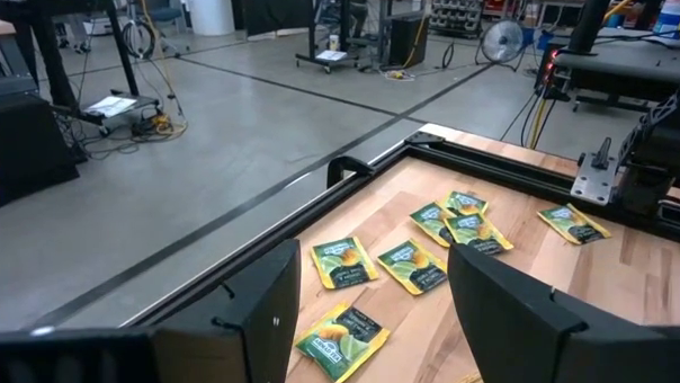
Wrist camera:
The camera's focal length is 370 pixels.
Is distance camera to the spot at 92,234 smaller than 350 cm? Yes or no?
yes

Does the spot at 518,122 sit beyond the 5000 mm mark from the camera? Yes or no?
no

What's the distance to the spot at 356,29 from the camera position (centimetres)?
The spot at 356,29 sits about 466 cm away.

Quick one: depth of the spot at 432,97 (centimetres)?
That's 365 cm.

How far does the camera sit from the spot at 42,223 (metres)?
Depth: 1.94 m.

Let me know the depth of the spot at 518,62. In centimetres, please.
467 cm, roughly.

